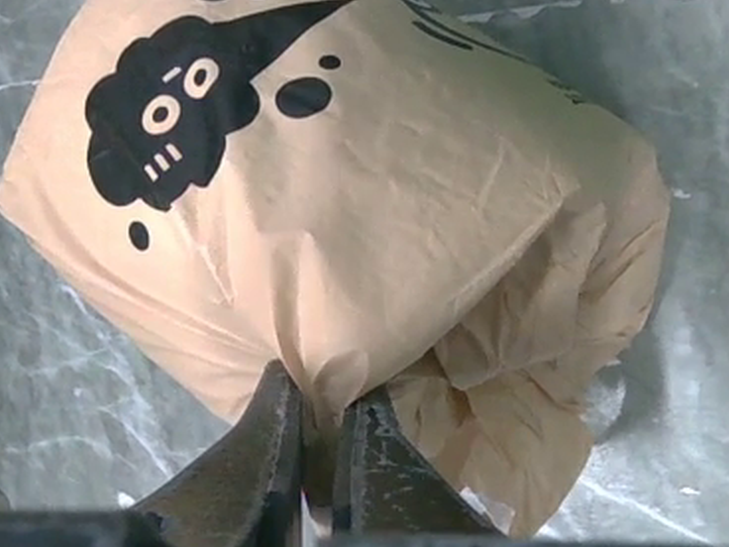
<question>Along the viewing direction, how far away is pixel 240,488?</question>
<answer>Roughly 8.7cm.</answer>
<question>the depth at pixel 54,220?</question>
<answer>Close to 16.2cm.</answer>
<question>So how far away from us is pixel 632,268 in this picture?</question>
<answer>Somewhere near 16.8cm.</answer>
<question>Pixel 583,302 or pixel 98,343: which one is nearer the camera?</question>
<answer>Pixel 583,302, by the look of it.</answer>
